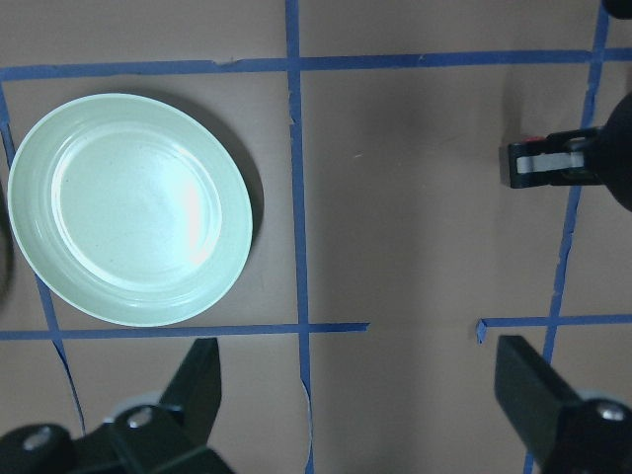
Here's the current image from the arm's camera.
> Guess how far the spot at pixel (476, 377) is from the lens. Answer in cm.
46.3 centimeters.
> Tell me how far into the scene the spot at pixel (342, 29) sits, measured from the camera. Answer in cm.
35.4 centimeters.
> Which of the spot at pixel (83, 432) or the spot at pixel (604, 140) is the shorter distance from the camera?
The spot at pixel (604, 140).
> Estimate the camera's range to the spot at pixel (414, 394). Answer in cm.
47.0 centimeters.
> Which would the camera see as farther away: the spot at pixel (251, 218) or the spot at pixel (434, 372)?
The spot at pixel (434, 372).
> Q: distance between the spot at pixel (342, 29) and the spot at pixel (251, 218) (cm)?
16.4 centimeters.
> The spot at pixel (604, 140) and the spot at pixel (414, 394): distance (cm)?
31.4 centimeters.
